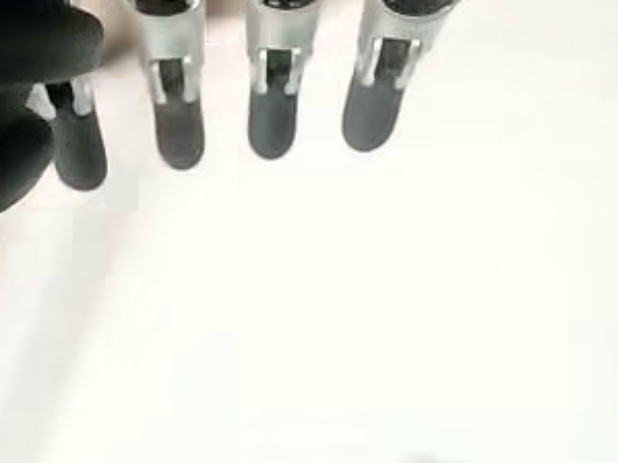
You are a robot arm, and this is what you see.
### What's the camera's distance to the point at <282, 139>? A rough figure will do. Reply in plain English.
Close to 7 in.

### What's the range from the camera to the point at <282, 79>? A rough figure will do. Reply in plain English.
Maybe 7 in.

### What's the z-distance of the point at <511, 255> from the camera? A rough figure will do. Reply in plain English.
Estimated at 16 in.

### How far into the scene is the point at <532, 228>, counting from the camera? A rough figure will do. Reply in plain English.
I'd estimate 16 in.

